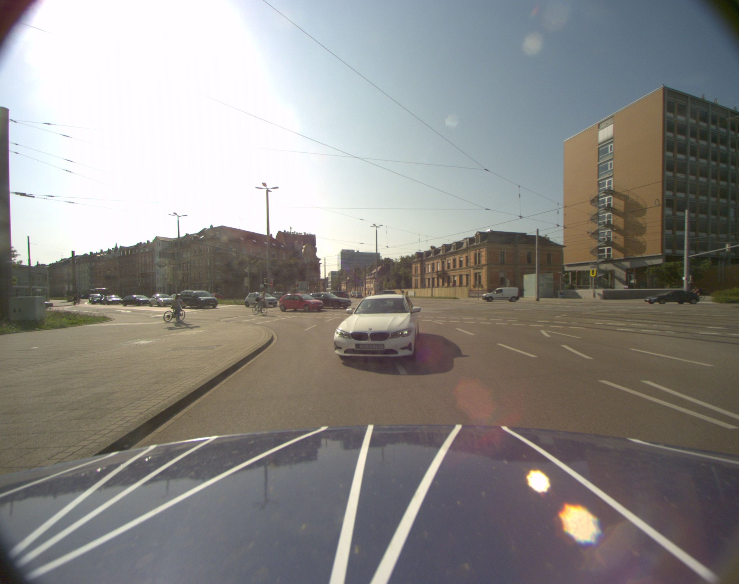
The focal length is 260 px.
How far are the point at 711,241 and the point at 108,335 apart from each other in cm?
9095

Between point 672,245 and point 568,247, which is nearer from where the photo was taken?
point 672,245

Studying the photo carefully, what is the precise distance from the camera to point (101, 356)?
7.40 metres

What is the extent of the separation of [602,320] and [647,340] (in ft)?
20.2

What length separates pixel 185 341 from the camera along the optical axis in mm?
9382

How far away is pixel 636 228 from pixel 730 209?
77.9 feet

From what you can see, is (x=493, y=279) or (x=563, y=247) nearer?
(x=493, y=279)

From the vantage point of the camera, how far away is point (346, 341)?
5.59m

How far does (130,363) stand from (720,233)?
92.1m

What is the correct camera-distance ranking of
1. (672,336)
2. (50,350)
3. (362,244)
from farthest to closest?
(362,244) → (672,336) → (50,350)

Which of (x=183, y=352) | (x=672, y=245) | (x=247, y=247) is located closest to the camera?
(x=183, y=352)

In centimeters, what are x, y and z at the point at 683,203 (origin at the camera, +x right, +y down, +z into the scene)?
(6053, -1700, 4988)

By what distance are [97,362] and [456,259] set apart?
2557 inches

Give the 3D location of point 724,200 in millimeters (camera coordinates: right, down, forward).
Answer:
(73544, -18878, 53510)

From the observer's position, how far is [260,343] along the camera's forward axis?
8.55m

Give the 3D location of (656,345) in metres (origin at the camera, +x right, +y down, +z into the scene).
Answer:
(8.19, 1.54, 7.33)

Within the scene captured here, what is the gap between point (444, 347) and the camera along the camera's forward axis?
752cm

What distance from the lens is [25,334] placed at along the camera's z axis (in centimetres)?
1081

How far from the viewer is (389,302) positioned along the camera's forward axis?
25.4 ft

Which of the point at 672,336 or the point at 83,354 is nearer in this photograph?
the point at 83,354

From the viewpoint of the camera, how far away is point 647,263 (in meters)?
49.7

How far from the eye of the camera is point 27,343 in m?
9.05

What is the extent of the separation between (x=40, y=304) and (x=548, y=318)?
2547 cm
